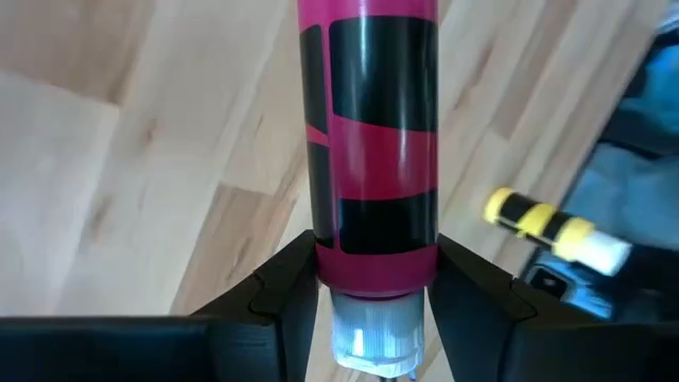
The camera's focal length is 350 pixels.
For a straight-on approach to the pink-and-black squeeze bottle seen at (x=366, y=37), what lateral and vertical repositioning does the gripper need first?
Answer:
0.5 cm to the left, then 6.2 cm up.
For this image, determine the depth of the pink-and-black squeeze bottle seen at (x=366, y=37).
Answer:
7.3 cm.
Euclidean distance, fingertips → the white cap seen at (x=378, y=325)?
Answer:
2.7 cm.
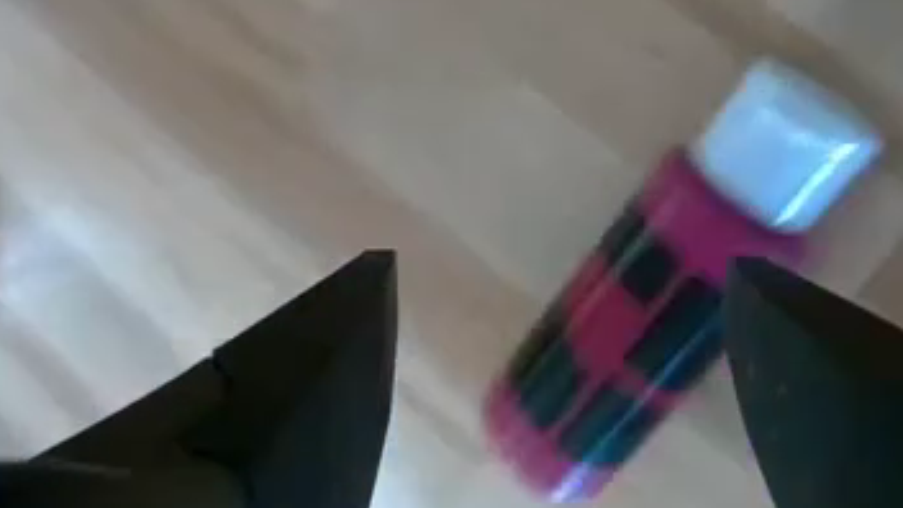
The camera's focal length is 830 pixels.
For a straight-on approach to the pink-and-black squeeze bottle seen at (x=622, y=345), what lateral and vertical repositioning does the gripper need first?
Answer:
1.3 cm to the right, then 3.7 cm down.
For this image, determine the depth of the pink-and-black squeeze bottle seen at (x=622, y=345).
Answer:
16.5 cm.
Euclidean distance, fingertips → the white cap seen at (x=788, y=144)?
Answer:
5.8 cm.
